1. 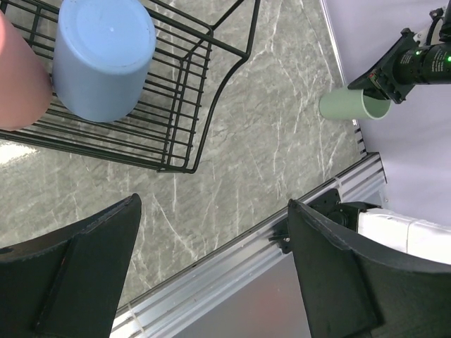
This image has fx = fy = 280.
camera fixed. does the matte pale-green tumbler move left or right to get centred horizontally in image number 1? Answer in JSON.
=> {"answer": "left"}
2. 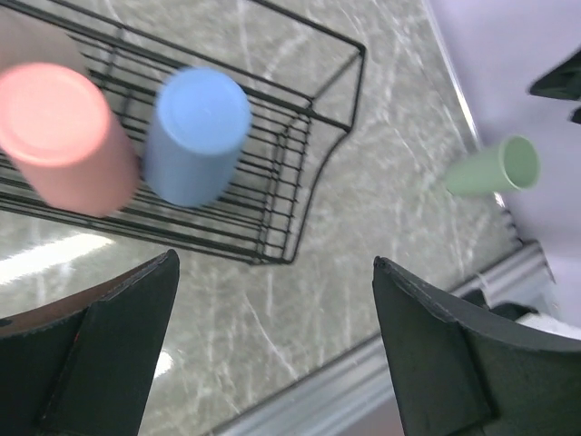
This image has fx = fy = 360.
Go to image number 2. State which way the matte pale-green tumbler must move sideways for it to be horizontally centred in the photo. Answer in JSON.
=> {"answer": "left"}
